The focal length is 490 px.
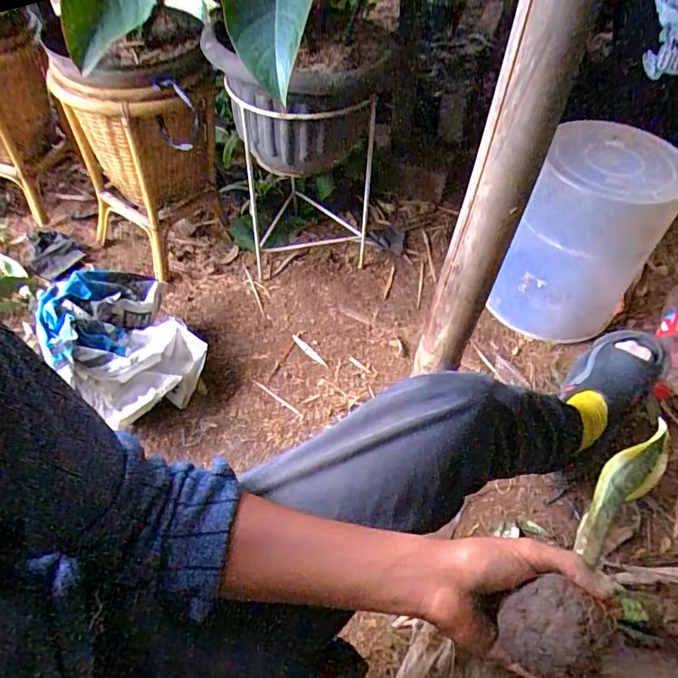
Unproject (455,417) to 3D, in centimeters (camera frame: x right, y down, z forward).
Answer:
(10.7, 7.2, 45.3)

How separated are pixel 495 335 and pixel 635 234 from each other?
0.328 meters

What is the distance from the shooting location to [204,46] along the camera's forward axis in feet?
2.859

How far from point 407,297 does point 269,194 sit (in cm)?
44.3

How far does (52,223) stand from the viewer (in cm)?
135.1

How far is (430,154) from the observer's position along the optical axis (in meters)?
1.235

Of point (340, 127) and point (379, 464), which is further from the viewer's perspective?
point (340, 127)

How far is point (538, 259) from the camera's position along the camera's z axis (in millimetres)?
932

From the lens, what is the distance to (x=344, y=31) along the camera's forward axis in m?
0.791

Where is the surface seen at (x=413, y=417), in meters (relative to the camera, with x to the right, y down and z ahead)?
(0.070, 0.073, 0.462)

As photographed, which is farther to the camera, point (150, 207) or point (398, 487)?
point (150, 207)

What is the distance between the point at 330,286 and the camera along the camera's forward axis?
1.150 metres

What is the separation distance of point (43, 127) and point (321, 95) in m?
0.867

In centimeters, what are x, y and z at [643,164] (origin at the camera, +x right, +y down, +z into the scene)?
(50.0, -28.6, 80.8)

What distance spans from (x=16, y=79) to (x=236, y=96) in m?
0.712

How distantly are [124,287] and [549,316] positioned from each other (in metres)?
0.866

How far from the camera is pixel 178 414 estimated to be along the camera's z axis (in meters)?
0.931

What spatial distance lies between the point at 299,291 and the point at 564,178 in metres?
0.588

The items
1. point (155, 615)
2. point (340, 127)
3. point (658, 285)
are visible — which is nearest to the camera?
point (155, 615)

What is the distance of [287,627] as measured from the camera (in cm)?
42.0

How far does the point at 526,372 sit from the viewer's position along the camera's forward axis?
1034 mm

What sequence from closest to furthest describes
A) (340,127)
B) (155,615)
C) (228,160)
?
(155,615)
(340,127)
(228,160)

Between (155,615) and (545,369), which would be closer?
(155,615)
